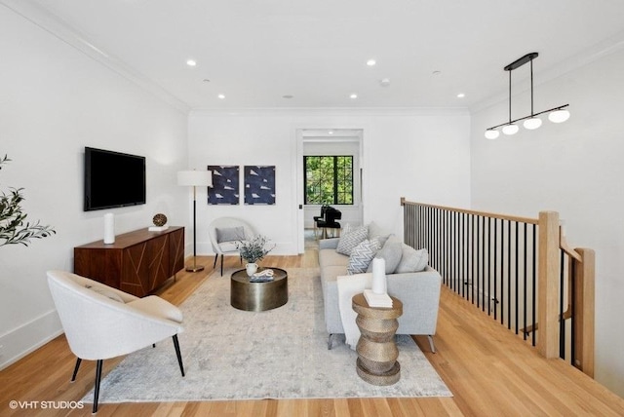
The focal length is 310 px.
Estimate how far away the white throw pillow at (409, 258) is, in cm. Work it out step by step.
Edges: (398, 264), (428, 264)
Physical span: about 24.8 cm
Span in pixels = 428 - 398 = 30 px
Distance from the camera = focal length * physical span / span in pixels = 310 * 24.8 / 30 = 256.3 cm
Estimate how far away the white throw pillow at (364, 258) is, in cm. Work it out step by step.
Edges: (372, 238), (352, 274)
Physical span: about 38.0 cm
Span in pixels = sqrt((372 - 352)^2 + (274 - 238)^2) = 41 px
Distance from the camera = focal length * physical span / span in pixels = 310 * 38.0 / 41 = 287.3 cm
